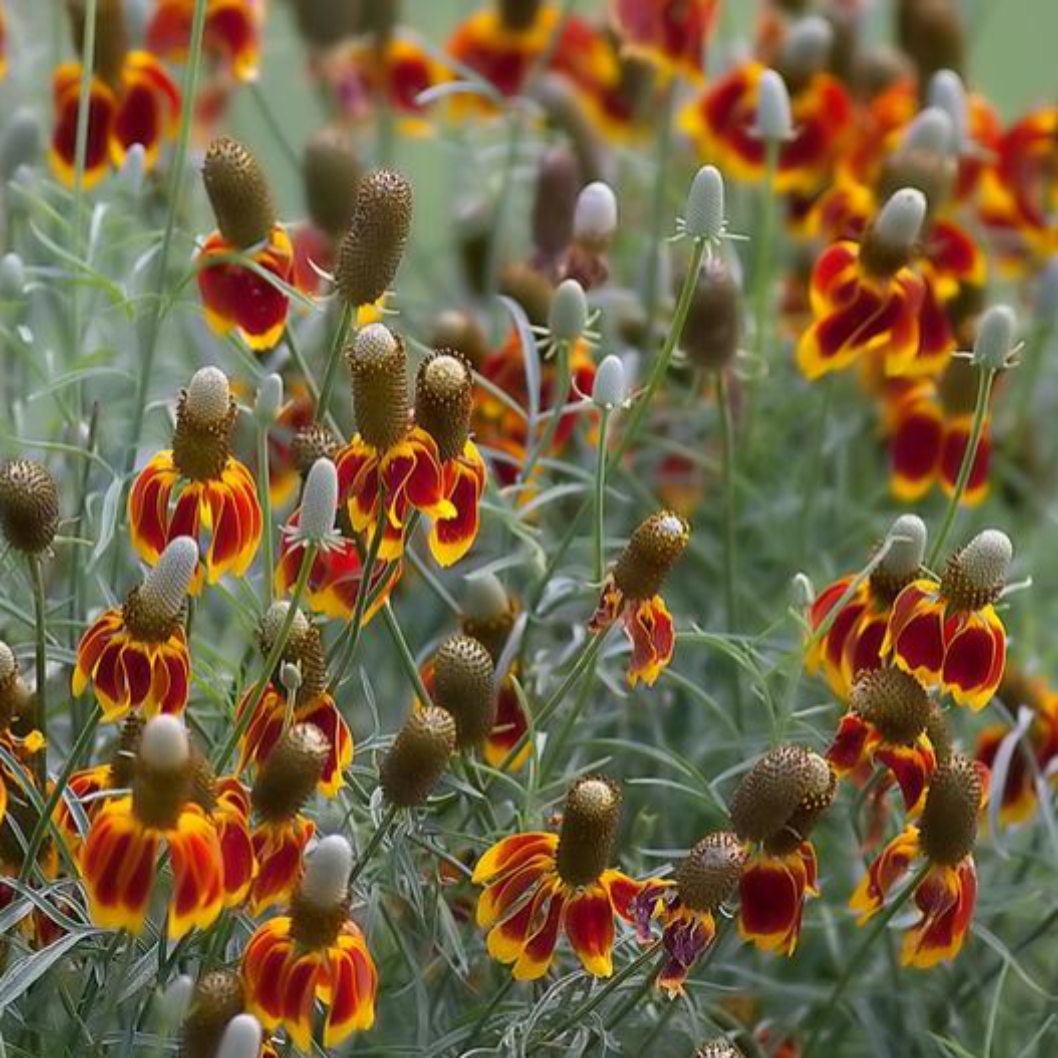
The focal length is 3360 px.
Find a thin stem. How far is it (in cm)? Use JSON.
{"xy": [966, 462], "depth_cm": 78.8}
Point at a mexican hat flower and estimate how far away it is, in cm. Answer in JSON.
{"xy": [147, 836], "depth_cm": 67.5}
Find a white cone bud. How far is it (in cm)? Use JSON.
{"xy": [171, 579], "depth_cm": 71.2}
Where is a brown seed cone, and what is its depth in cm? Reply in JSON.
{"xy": [374, 237], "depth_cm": 75.8}
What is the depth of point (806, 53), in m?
1.056
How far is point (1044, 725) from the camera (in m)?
0.893
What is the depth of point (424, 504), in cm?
73.4
